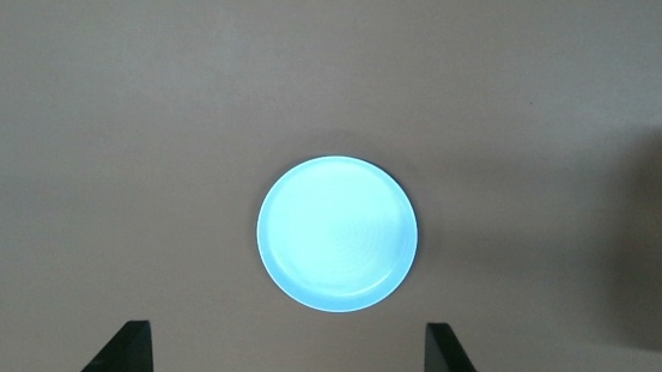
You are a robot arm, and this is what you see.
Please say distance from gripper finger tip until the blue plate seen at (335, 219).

approx 38.6 cm

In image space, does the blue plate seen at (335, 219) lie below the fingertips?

no

